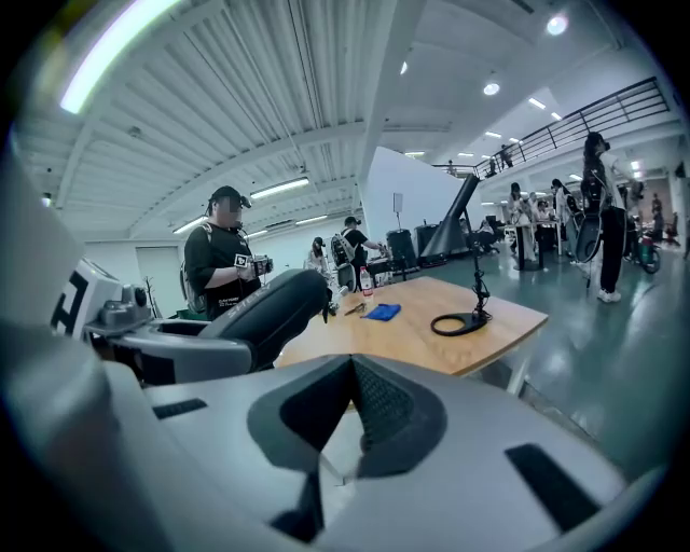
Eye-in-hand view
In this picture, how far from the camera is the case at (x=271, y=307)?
0.133m or so.

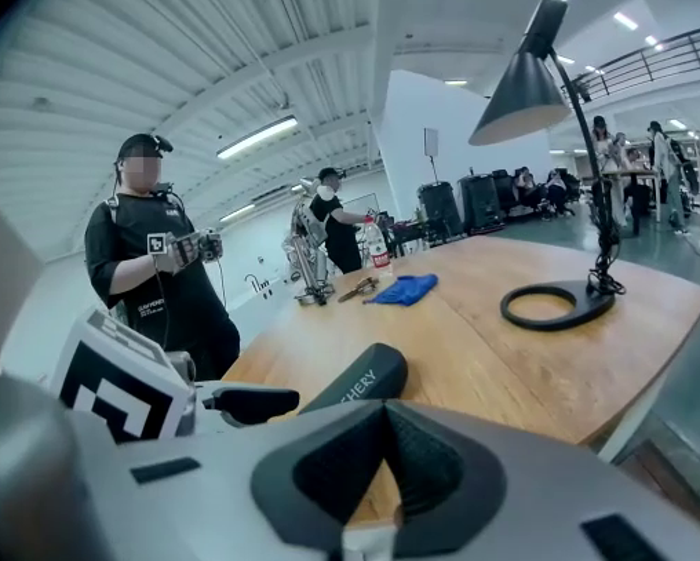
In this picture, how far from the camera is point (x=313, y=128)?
3.220m or so.

